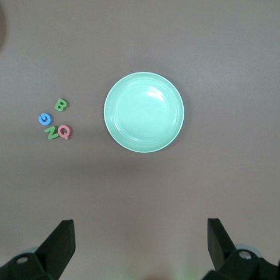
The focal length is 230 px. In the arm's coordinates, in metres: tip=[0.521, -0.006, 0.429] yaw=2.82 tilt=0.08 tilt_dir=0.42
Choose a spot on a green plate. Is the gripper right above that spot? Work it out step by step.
Green plate: at (143, 112)
Where the gripper would land: (160, 135)
Gap right in the picture ≈ -0.042 m
Gap up in the picture ≈ 0.061 m
Picture right, in the arm's axes = (cos(yaw), sin(yaw)) = (cos(2.82), sin(2.82)) = (-0.949, 0.316)
Picture up, in the arm's axes = (-sin(yaw), cos(yaw)) = (-0.316, -0.949)
Move = gap right · picture right + gap up · picture up = -0.042 · (-0.949, 0.316) + 0.061 · (-0.316, -0.949) = (0.021, -0.071) m
Target = tip + move = (0.521, -0.006) + (0.021, -0.071) = (0.542, -0.077) m
Distance to move = √(0.021² + (-0.071)²) = 0.074 m
Lined up (within 0.02 m)? 0.074 ≥ 0.02, so no
